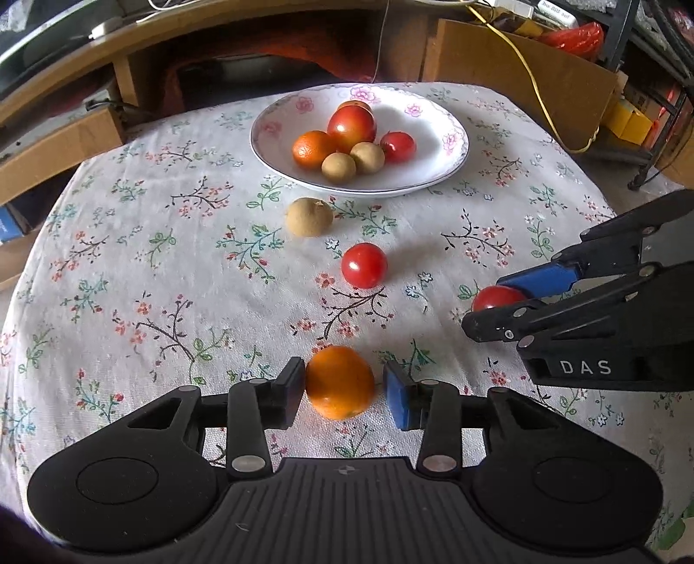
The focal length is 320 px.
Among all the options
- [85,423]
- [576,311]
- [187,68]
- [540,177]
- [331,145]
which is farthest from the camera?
[187,68]

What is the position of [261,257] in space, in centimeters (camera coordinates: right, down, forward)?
(-5.6, -2.3, 20.9)

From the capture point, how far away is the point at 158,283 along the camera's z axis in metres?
0.192

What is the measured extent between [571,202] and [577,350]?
0.766 ft

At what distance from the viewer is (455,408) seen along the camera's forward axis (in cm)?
8.5

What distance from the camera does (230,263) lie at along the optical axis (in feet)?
0.671

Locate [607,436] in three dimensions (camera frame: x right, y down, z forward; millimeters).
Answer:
(168, 92, 142)

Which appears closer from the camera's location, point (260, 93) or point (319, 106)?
point (319, 106)

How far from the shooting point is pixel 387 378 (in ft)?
0.437

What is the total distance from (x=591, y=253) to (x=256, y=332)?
192 millimetres

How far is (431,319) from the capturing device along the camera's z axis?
0.619 ft

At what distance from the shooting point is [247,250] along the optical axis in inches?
8.30

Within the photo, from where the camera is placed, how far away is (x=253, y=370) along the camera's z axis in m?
0.168

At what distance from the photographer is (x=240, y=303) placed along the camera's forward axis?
0.189m

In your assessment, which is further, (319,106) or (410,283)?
(319,106)

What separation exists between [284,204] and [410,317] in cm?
12.5

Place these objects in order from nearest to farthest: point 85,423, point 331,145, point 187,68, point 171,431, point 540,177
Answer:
point 171,431
point 85,423
point 331,145
point 540,177
point 187,68

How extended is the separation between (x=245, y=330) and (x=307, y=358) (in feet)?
0.132

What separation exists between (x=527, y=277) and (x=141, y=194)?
0.308 m

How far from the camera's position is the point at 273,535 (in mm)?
40

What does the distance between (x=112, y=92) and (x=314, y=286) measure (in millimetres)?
380

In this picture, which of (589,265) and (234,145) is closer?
(589,265)

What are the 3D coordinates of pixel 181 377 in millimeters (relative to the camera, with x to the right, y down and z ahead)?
(-92, 47, 161)
